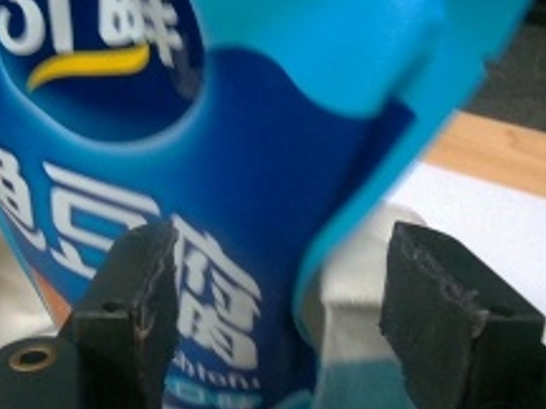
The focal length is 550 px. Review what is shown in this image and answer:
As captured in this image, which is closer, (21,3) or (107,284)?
(107,284)

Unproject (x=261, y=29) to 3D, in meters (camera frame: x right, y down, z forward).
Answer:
(-0.002, -0.032, 0.104)

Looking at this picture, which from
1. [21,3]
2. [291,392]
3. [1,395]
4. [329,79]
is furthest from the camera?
[291,392]

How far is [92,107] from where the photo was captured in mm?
136

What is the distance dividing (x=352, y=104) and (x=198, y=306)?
7.0 cm

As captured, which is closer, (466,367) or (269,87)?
(466,367)

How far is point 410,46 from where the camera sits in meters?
0.092

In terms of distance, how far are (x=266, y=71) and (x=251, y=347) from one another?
2.67 inches

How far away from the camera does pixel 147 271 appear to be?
8.3cm

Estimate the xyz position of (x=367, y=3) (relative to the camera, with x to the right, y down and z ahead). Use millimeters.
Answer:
(15, -32, 93)

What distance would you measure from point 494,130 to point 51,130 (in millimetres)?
370

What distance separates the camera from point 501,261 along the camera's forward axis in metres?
0.326

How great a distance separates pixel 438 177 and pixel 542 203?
6.3 cm

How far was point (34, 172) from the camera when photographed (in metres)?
0.155

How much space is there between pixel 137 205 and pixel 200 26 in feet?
0.178

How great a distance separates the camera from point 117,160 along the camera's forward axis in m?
0.140

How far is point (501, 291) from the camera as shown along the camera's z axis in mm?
77

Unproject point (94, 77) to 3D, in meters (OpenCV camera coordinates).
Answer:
(-0.043, -0.031, 0.132)

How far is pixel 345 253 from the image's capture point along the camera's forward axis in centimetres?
11.9

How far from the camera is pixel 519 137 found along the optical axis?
1.408 feet

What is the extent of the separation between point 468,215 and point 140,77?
27.4cm

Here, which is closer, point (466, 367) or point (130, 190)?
point (466, 367)

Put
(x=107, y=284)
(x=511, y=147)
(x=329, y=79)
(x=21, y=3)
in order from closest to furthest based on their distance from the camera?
(x=107, y=284) < (x=329, y=79) < (x=21, y=3) < (x=511, y=147)
